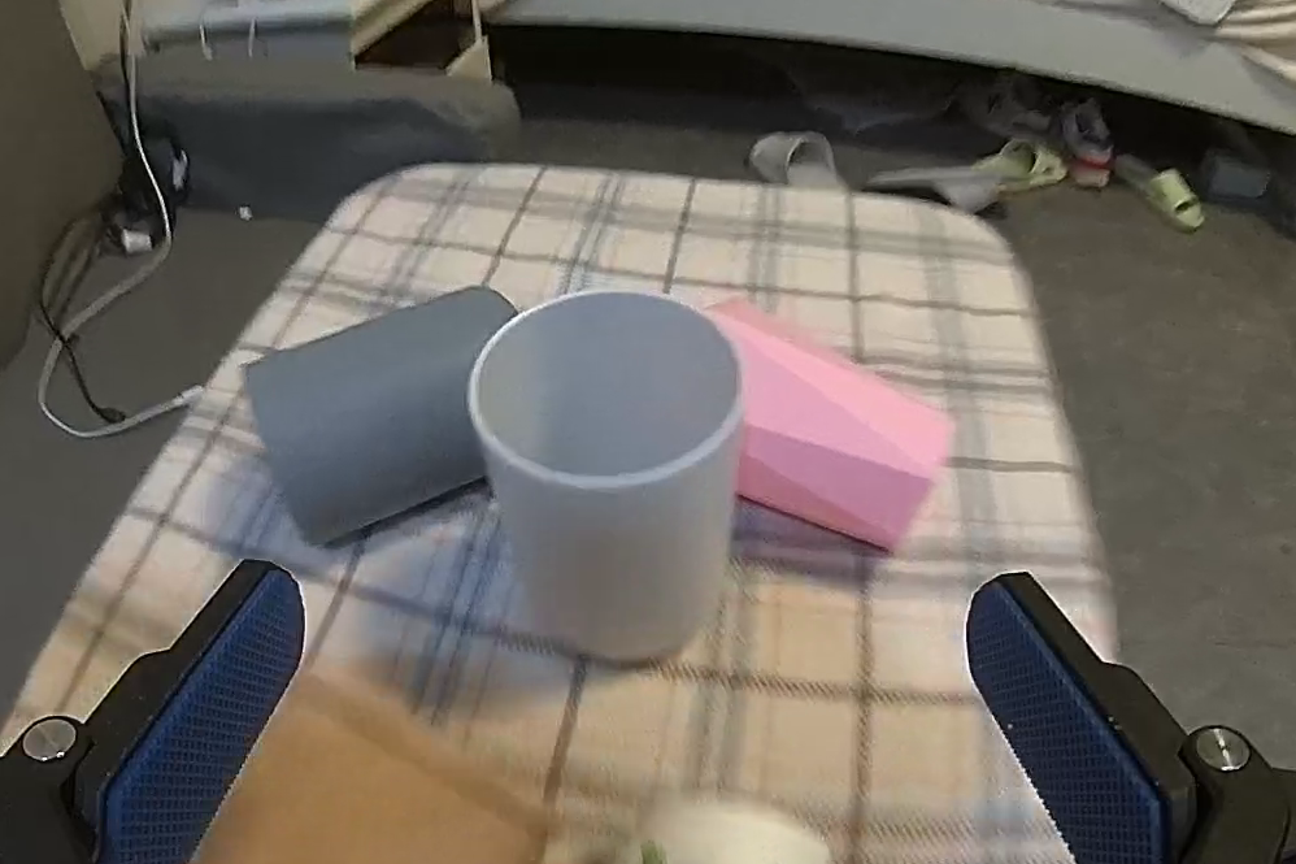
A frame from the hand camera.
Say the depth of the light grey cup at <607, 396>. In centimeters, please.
24
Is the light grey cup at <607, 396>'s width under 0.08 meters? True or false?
true
